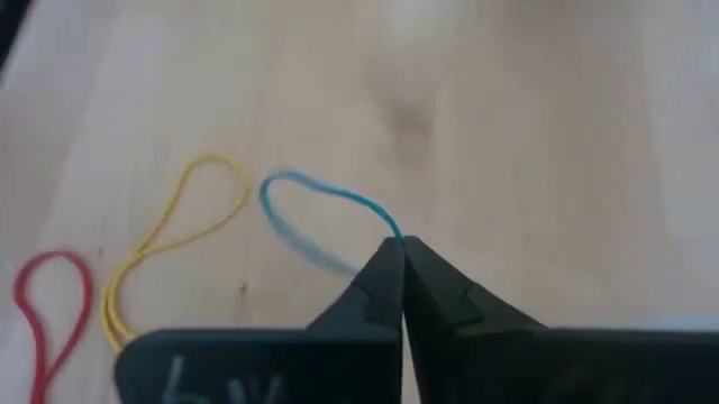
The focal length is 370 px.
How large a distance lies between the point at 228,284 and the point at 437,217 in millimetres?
109

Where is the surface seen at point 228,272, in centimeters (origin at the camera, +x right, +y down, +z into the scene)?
(-6.0, 3.3, 17.1)

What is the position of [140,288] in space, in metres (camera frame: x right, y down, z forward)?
(-0.098, 0.040, 0.164)

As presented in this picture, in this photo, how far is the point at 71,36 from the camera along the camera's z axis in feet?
0.644

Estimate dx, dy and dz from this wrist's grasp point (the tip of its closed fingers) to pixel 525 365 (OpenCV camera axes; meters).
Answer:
(0.008, -0.001, -0.070)

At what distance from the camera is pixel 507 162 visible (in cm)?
20.6

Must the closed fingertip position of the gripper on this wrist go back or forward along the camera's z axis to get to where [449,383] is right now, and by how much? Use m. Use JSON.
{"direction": "back", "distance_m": 0.048}

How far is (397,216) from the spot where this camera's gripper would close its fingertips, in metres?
0.081

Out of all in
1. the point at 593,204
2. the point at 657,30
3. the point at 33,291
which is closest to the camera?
the point at 33,291

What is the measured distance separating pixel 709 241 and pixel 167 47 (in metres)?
0.327

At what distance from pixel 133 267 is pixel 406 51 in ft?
0.614

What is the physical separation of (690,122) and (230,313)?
0.297m

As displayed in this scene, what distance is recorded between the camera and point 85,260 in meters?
0.165

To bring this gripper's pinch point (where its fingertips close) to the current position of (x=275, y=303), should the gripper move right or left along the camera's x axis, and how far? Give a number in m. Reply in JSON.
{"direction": "left", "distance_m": 0.048}

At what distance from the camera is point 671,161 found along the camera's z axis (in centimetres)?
22.1

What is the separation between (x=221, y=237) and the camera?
0.175 metres

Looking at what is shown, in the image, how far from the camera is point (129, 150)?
182 millimetres

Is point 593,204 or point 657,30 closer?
point 593,204

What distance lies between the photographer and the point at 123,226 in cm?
17.1

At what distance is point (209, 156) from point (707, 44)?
33.8cm

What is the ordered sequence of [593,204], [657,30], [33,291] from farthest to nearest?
1. [657,30]
2. [593,204]
3. [33,291]

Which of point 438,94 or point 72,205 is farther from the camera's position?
point 438,94

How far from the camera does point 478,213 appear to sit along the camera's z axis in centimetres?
19.5

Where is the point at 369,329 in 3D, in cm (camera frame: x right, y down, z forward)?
(0.2, 2.0, 5.8)

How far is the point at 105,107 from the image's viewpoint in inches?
7.36

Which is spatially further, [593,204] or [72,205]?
[593,204]

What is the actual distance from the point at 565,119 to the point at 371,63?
0.122 meters
